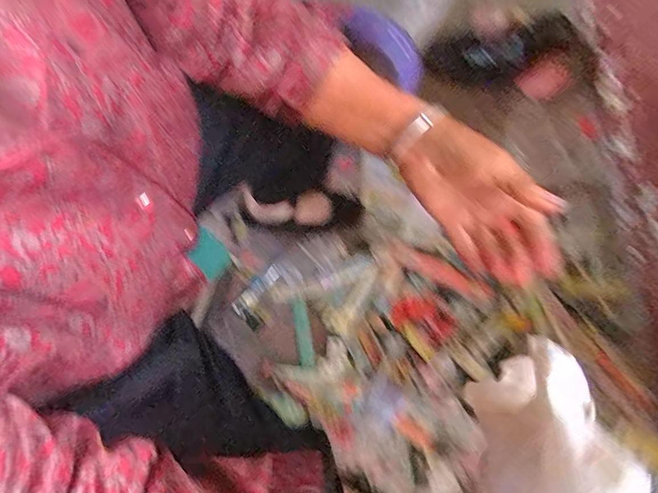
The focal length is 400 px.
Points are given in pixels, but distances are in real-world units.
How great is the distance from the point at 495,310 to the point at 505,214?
1.507ft

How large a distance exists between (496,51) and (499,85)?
69 millimetres

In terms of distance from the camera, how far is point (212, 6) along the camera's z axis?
0.292 metres

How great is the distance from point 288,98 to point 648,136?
0.760m

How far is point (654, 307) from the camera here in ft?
2.421

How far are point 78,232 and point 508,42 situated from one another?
91.8cm

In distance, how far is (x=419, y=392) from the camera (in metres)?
0.669

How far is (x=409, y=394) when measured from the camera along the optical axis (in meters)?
0.671

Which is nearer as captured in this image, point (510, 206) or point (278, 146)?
point (510, 206)

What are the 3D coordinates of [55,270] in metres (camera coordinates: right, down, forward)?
(-0.127, 0.011, 0.184)

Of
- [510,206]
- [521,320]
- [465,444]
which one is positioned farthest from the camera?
[521,320]

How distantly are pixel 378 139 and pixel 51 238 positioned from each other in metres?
0.237

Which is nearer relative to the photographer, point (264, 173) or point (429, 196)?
point (429, 196)

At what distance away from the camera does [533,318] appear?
0.722 metres

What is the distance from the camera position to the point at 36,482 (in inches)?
6.73

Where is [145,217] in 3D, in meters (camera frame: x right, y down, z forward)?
(-0.114, -0.018, 0.247)

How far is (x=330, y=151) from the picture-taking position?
2.214 ft

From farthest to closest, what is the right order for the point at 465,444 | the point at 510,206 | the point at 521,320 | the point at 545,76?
1. the point at 545,76
2. the point at 521,320
3. the point at 465,444
4. the point at 510,206

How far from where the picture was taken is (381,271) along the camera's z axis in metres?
0.742

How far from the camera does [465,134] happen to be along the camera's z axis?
295mm

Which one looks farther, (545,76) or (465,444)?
(545,76)

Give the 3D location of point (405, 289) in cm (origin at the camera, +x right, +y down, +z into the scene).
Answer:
(13.9, 7.8, 73.9)

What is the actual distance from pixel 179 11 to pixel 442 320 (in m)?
0.612
